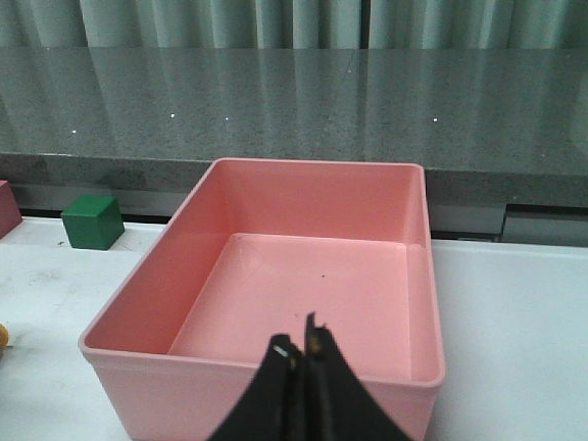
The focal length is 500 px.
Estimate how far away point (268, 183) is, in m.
0.586
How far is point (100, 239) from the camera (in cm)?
61.1
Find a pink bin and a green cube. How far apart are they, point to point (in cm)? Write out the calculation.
Pink bin: pixel (272, 242), depth ≈ 61.2 cm
Green cube: pixel (93, 222), depth ≈ 59.8 cm
Difference in the image plane ≈ 21.2 cm
Depth difference = 61.2 - 59.8 = 1.4 cm
Distance = √(difference in the image plane² + depth difference²) = √(21.2² + 1.4²) = 21.2 cm
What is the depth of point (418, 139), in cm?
64.8
